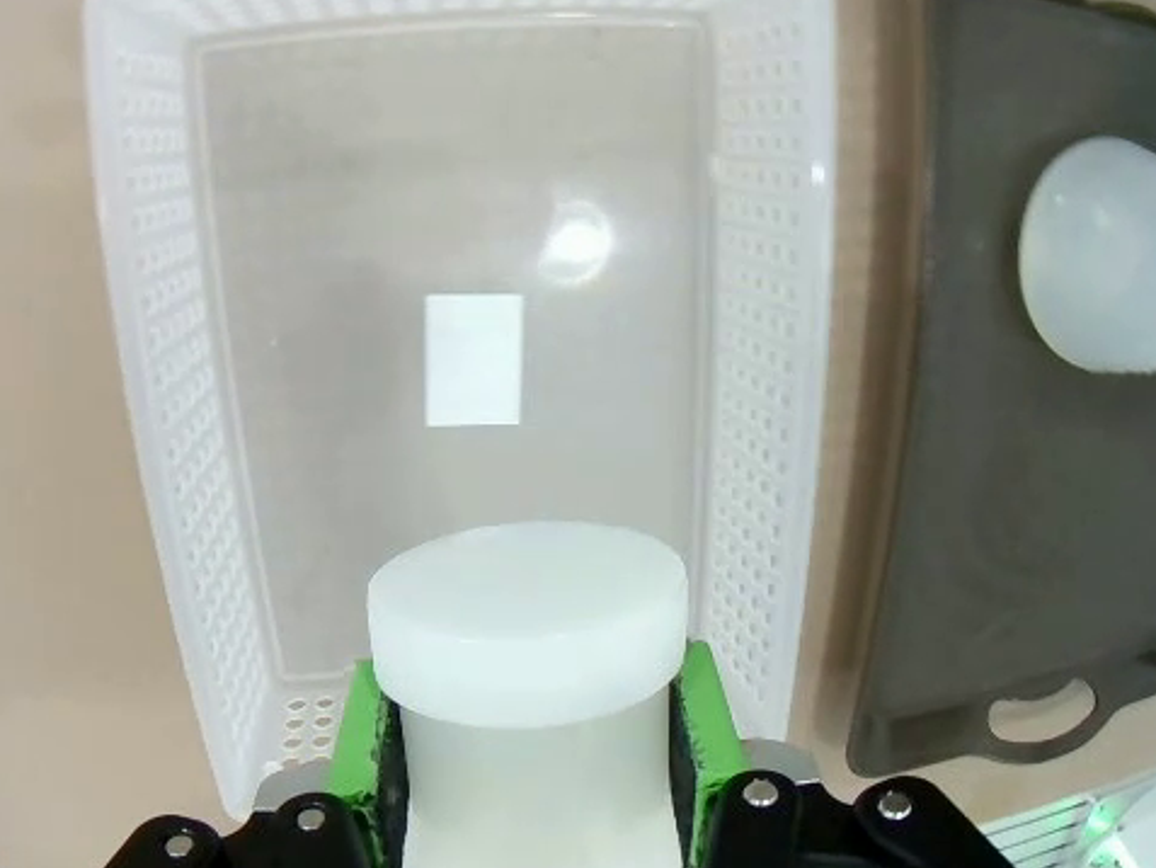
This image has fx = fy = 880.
width of the small white label (millimetres)	36
